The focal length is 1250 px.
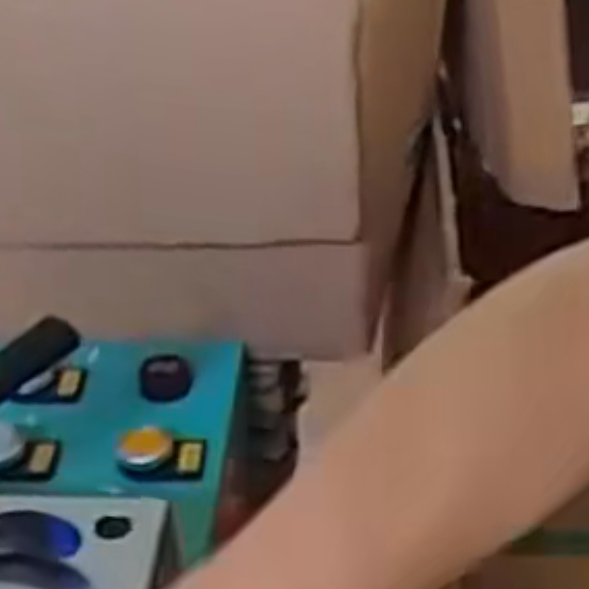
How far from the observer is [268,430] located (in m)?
0.78

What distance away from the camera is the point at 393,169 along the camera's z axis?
0.77 meters

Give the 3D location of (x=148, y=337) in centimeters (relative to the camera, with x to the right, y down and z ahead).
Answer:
(-8.8, 2.6, 75.4)

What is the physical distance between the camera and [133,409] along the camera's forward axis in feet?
2.23

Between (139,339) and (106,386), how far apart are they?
5.4cm

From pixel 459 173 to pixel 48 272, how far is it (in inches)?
14.75

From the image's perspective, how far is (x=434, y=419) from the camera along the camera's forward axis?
1.252 ft

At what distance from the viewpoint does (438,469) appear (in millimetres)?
375

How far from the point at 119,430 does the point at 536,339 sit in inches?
12.93

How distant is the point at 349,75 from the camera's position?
2.104 ft

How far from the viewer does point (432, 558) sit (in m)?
0.37

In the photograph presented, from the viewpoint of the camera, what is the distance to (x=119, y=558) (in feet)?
1.53

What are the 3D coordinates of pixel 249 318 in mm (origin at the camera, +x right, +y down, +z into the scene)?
(-27, 15, 745)

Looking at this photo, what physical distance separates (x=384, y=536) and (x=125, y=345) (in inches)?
15.65

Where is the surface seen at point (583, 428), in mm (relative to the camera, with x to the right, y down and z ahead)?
(88, 41, 387)

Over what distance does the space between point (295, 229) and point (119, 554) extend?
28.2cm

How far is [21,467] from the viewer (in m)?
0.64
